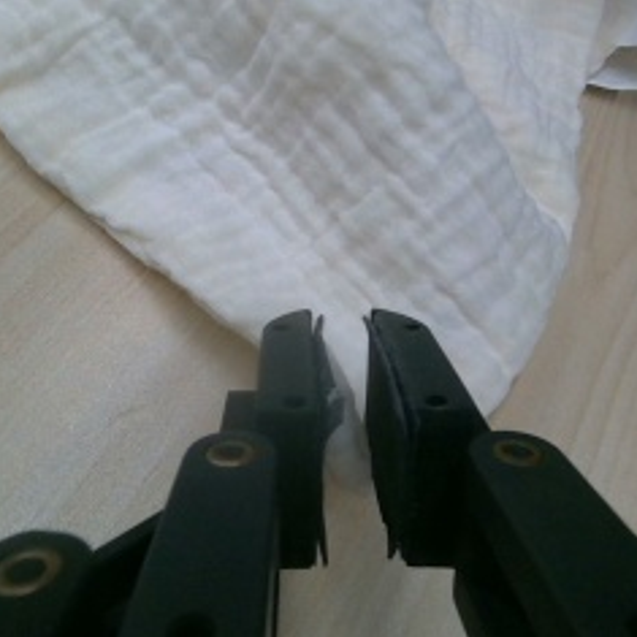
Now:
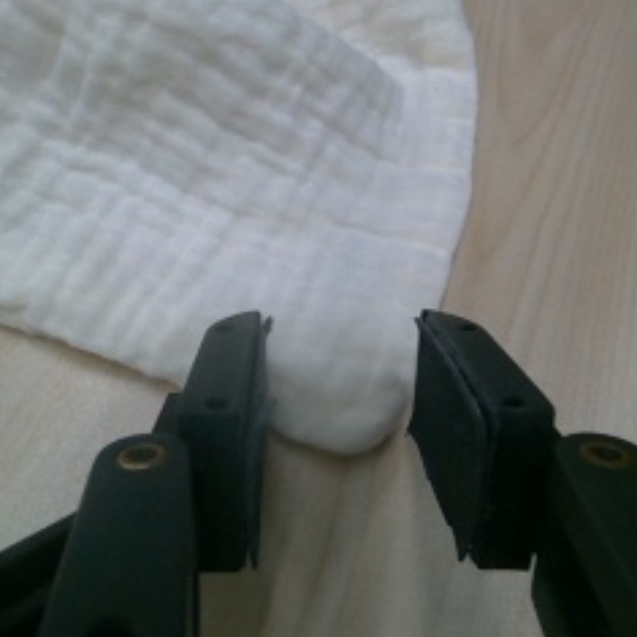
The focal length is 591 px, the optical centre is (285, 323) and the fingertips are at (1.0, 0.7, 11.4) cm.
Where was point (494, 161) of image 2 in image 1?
[615, 203]
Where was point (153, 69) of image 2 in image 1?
[325, 78]
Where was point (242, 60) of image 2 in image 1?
[407, 89]
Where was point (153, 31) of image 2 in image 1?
[336, 43]
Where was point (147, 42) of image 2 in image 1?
[328, 52]
